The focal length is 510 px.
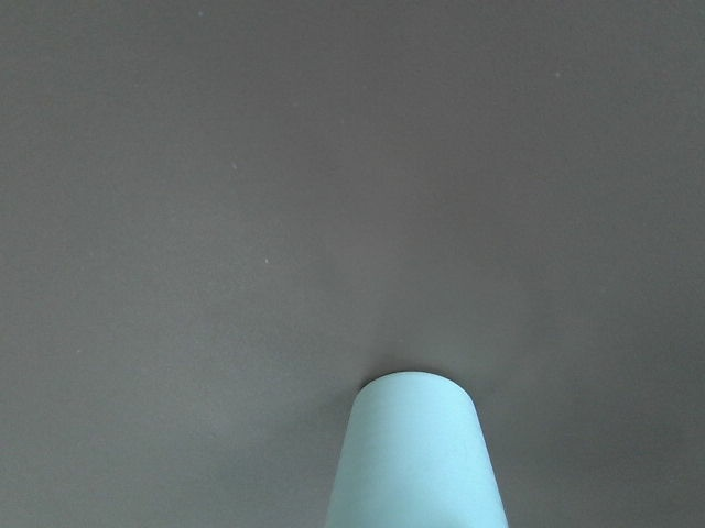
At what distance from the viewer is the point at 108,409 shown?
27.4 cm

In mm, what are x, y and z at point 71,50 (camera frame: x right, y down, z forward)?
(-86, -66, 155)

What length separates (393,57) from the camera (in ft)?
0.489

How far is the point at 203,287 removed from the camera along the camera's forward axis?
212 millimetres

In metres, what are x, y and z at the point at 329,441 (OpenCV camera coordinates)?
(-0.012, 0.094, 0.276)

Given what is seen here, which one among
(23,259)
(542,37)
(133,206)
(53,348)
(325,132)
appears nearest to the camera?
(542,37)

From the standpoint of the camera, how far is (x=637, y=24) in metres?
0.138

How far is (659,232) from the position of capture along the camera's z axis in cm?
17.8

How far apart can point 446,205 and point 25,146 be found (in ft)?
0.483

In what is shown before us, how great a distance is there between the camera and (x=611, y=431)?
0.250 meters

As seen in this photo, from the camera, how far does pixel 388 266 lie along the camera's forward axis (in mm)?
197

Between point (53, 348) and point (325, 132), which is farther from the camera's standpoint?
point (53, 348)

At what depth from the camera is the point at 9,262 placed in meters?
0.212

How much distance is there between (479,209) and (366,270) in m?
0.049

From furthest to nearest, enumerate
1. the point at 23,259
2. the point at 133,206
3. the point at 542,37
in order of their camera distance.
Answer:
the point at 23,259
the point at 133,206
the point at 542,37

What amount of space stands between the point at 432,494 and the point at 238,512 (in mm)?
206

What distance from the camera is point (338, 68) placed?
15.2 centimetres

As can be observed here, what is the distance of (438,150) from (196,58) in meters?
0.080

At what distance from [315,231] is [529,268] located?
0.081 meters

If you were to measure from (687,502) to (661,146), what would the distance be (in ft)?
0.756

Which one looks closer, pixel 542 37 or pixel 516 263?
pixel 542 37

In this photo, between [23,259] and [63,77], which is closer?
[63,77]

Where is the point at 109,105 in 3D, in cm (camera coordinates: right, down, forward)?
(-7.9, -5.2, 16.5)
